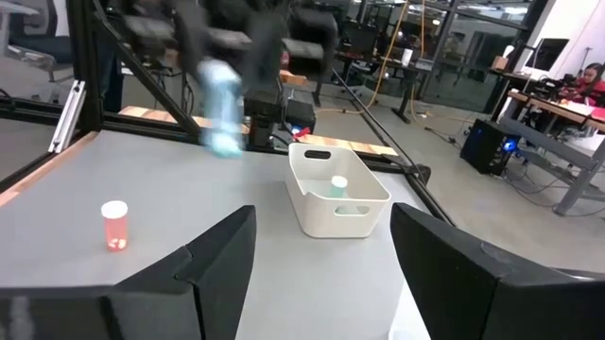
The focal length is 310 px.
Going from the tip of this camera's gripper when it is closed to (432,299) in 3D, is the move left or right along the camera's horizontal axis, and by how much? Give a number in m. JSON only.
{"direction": "right", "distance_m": 0.025}

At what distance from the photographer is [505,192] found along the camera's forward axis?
9.309ft

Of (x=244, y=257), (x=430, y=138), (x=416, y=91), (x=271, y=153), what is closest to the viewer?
(x=244, y=257)

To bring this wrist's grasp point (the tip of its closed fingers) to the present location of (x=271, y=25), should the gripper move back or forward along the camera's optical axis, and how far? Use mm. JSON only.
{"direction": "forward", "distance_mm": 152}

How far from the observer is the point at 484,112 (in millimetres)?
4293

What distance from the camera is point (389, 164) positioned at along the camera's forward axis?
0.771 m

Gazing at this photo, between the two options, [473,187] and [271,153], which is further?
[473,187]

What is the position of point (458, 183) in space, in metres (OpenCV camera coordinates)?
(1.469, 0.144, 2.805)

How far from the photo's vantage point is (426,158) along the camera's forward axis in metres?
3.244

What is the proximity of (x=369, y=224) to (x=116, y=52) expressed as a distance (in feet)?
1.935

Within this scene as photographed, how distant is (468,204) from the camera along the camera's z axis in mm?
2478

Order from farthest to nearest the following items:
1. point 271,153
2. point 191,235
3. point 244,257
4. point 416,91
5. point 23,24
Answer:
point 416,91, point 23,24, point 271,153, point 191,235, point 244,257

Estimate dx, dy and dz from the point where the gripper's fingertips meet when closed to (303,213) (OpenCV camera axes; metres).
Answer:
(-0.002, 0.054, 0.378)

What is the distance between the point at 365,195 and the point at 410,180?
0.226 metres

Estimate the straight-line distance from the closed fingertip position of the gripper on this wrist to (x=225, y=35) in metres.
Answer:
0.207

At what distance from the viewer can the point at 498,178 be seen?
3094mm

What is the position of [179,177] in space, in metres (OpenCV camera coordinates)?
(-0.221, 0.017, 0.567)

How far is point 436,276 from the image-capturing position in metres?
0.078

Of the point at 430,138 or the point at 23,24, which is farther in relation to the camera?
the point at 430,138

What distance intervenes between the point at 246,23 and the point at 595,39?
467.6 centimetres

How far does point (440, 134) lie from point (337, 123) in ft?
4.759

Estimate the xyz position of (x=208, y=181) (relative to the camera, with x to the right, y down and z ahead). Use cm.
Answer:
(-16.9, 2.6, 57.4)

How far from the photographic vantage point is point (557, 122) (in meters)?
3.052

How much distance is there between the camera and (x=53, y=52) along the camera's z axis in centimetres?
261.9

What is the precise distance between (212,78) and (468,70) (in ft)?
15.318

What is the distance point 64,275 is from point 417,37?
4172mm

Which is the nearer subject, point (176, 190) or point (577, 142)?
point (176, 190)
